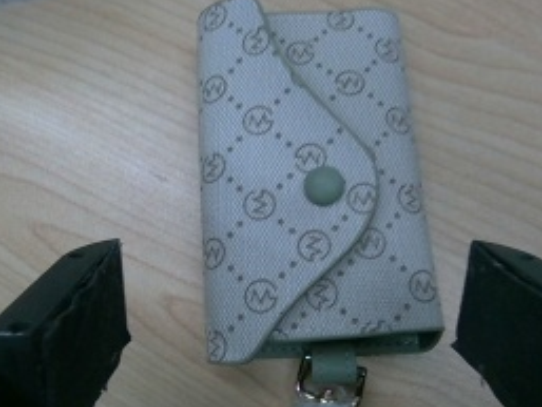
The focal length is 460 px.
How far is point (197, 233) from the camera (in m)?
0.145
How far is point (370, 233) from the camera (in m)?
0.121
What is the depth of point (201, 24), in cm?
13.9
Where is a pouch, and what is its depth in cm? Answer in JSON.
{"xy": [313, 184], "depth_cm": 11.8}
